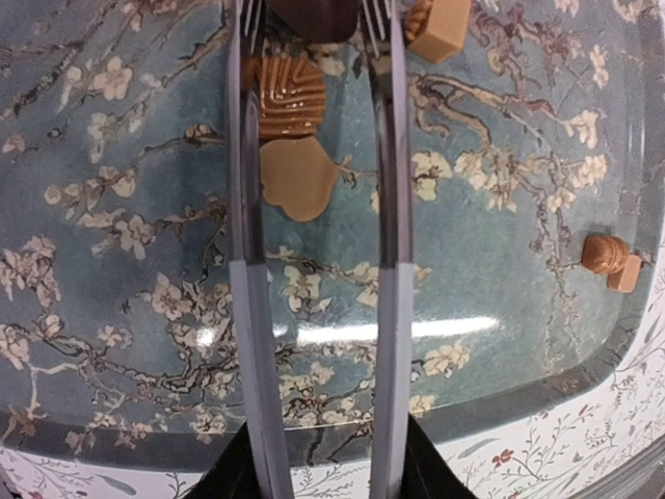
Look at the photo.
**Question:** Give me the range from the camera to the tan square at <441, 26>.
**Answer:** ~3.8 inches.

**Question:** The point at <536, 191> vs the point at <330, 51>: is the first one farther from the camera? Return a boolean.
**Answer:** True

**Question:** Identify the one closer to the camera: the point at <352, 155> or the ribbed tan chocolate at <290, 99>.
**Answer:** The ribbed tan chocolate at <290, 99>.

